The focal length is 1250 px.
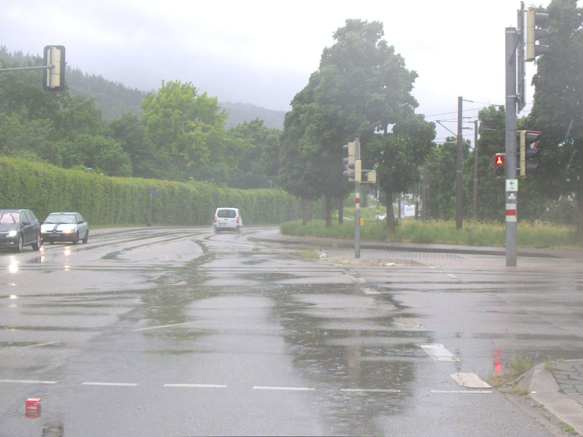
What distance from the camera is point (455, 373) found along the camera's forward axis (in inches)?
433

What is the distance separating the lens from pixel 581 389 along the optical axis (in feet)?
32.5

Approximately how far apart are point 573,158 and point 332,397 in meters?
37.3

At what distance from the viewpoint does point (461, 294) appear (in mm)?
20975

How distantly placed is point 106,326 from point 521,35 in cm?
1914

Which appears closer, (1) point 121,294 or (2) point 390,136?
(1) point 121,294

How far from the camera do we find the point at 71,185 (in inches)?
3120

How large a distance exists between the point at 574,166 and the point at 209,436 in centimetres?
3931

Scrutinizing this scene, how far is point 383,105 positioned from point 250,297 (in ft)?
110

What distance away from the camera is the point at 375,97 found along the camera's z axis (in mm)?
52718

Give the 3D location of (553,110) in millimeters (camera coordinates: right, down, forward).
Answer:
(9591, -3926, 45864)

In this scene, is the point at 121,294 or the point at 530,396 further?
the point at 121,294

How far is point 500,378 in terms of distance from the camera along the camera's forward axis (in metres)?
10.5

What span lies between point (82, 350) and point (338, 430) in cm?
503

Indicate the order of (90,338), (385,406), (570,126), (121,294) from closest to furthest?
(385,406) → (90,338) → (121,294) → (570,126)

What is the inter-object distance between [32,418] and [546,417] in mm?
3625

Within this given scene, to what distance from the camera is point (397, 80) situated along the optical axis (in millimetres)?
52590

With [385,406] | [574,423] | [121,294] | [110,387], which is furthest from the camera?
[121,294]

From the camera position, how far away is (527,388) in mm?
10265

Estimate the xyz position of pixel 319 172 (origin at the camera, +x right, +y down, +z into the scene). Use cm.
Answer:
(143, -232, 6352)

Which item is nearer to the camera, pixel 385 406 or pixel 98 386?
pixel 385 406

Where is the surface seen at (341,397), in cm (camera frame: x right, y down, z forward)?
(38, 137, 968)

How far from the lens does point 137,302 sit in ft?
62.0
